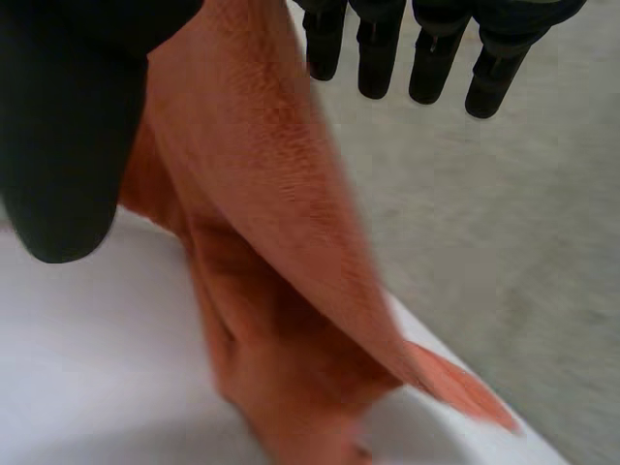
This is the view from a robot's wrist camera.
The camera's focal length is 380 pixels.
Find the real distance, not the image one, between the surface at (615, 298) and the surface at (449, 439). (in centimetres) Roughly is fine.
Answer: About 27 cm
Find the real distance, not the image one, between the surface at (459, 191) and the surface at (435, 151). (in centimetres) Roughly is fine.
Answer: About 8 cm
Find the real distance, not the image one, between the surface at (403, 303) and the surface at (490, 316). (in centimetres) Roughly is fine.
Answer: About 13 cm
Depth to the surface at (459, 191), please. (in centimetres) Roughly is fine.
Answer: About 57 cm
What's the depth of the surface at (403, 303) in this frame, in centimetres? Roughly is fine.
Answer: About 60 cm
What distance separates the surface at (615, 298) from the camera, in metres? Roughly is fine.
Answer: About 0.43 m
